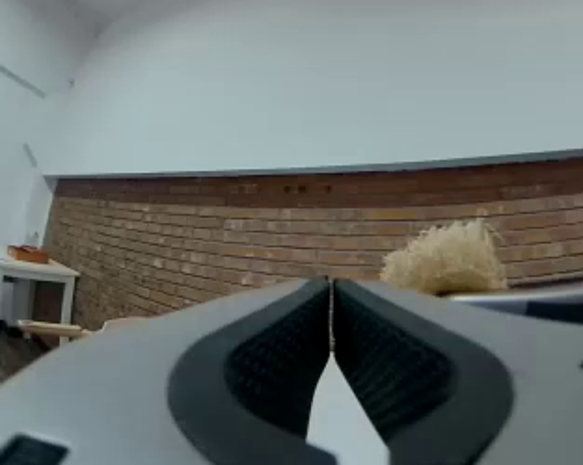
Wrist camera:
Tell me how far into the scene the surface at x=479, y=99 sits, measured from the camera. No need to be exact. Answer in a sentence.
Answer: The surface at x=479, y=99 appears at a camera distance of 86 cm.
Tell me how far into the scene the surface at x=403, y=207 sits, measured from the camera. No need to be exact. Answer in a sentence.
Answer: The surface at x=403, y=207 appears at a camera distance of 108 cm.
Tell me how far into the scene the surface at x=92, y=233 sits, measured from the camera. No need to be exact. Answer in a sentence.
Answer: The surface at x=92, y=233 appears at a camera distance of 186 cm.
